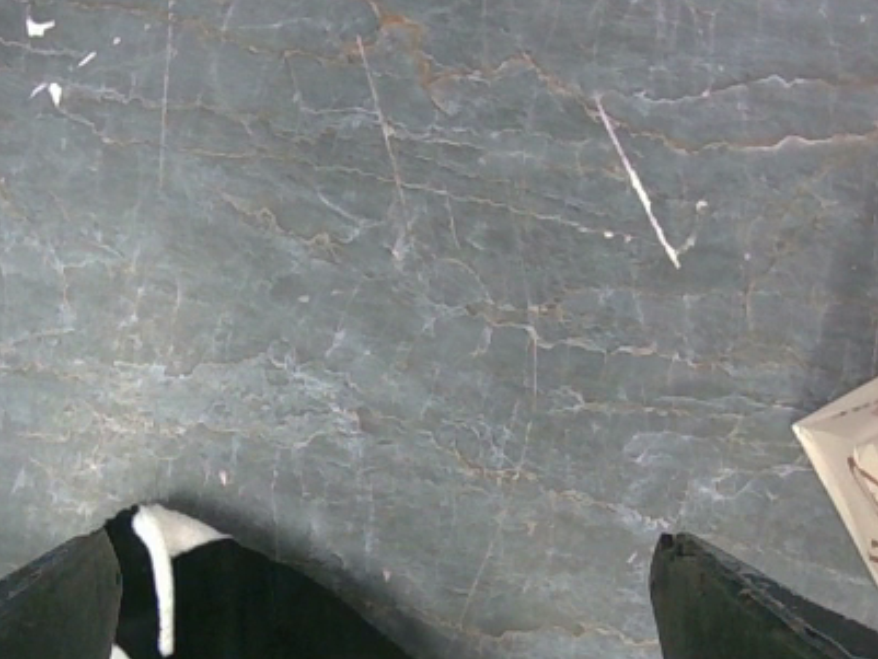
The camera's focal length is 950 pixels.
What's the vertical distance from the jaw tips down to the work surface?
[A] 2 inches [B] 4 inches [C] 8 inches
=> [C] 8 inches
